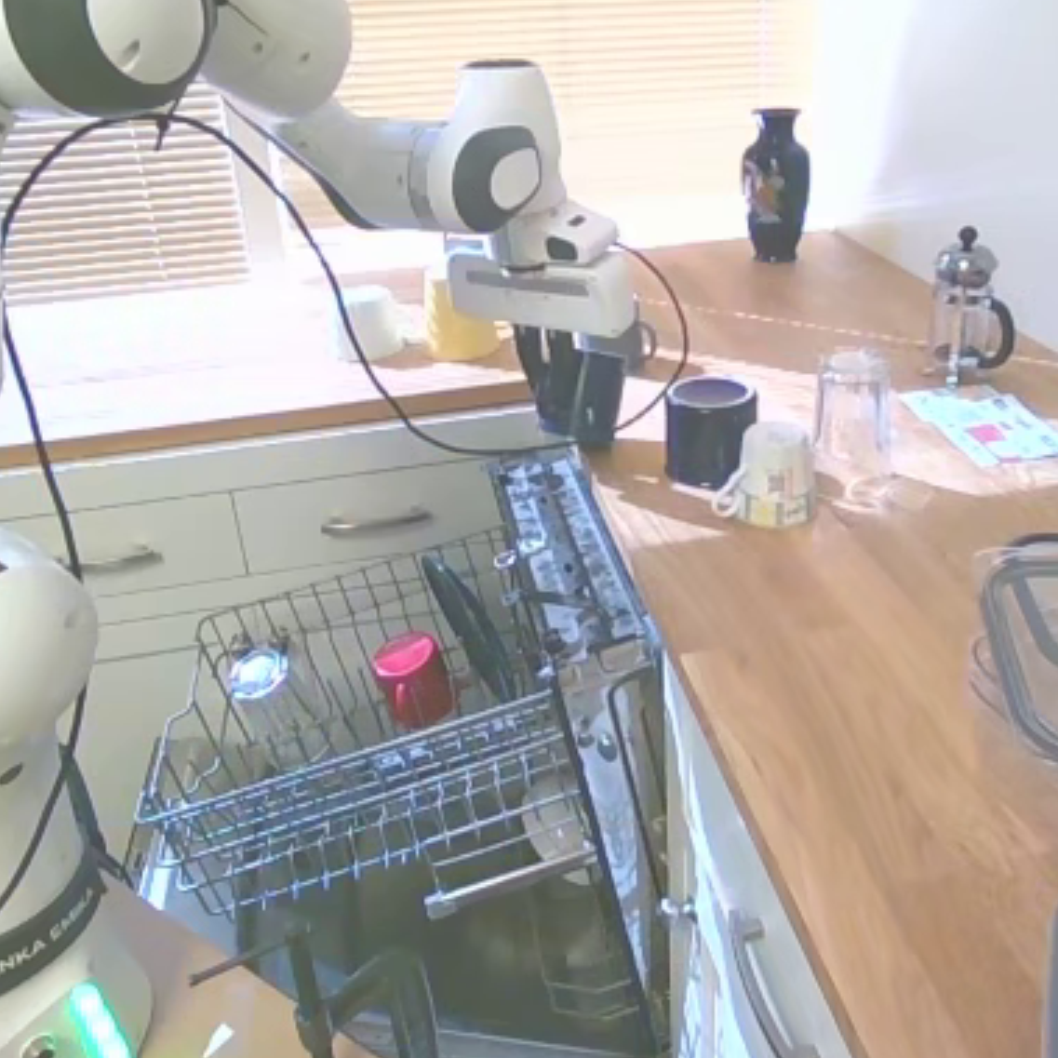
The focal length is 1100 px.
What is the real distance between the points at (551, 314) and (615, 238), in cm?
9.8
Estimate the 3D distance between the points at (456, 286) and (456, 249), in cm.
4.0
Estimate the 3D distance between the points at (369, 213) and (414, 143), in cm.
7.9
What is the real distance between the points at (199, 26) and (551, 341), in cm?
55.7
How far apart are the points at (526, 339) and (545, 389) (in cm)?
6.0
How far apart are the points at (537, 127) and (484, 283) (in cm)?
18.3
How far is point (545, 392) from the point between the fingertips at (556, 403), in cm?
1.9
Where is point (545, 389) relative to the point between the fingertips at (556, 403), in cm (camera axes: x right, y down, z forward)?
-1.1, -1.4, -1.0
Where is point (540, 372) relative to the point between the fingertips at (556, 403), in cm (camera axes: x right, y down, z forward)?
-1.6, -3.1, -2.4
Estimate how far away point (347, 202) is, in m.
0.96
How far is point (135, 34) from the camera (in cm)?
54.0
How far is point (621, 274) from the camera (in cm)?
102.4
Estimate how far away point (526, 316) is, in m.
1.08
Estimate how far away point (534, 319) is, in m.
1.07
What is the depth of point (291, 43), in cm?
70.0
